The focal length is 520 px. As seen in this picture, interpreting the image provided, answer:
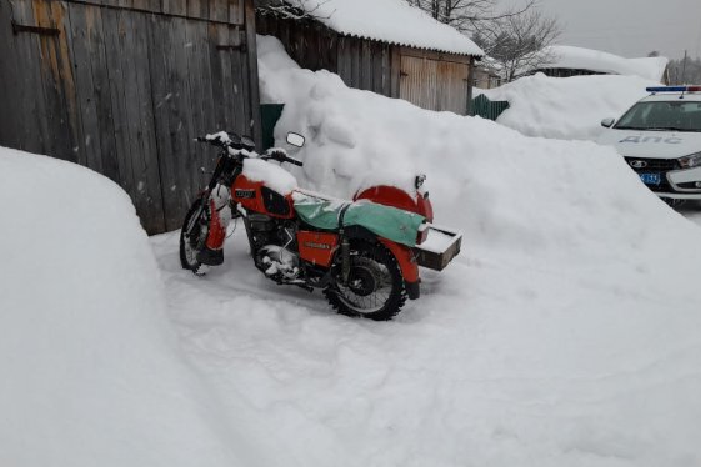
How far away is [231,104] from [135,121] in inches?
60.5

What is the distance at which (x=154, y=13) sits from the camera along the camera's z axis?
5.59 m

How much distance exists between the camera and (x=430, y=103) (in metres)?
13.1

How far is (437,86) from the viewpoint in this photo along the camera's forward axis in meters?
13.4

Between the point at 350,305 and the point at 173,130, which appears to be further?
the point at 173,130

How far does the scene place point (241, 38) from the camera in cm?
675

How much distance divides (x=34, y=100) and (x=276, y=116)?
372 centimetres

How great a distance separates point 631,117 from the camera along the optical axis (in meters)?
8.91

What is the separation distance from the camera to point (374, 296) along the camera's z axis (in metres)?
4.11

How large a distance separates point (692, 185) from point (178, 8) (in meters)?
7.22

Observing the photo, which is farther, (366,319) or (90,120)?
(90,120)

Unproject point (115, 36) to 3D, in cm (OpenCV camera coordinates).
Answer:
(-236, -198, 521)

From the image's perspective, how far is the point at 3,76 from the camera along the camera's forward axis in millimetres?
4366

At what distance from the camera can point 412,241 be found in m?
3.80

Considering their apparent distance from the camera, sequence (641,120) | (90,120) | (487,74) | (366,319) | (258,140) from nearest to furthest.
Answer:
(366,319) → (90,120) → (258,140) → (641,120) → (487,74)

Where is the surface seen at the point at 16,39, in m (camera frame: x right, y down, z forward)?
(-2.84, -1.65, 4.41)

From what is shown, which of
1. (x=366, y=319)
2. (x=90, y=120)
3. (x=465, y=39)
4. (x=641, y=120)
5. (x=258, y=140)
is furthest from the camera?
(x=465, y=39)

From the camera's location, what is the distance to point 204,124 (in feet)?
21.0

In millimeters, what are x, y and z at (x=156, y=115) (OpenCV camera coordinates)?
(-2149, -1308, 5748)

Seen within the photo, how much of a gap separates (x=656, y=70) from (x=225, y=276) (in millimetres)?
34578

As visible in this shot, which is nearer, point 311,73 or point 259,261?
point 259,261

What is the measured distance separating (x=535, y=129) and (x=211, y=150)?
12356 millimetres

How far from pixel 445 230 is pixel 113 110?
11.6 feet
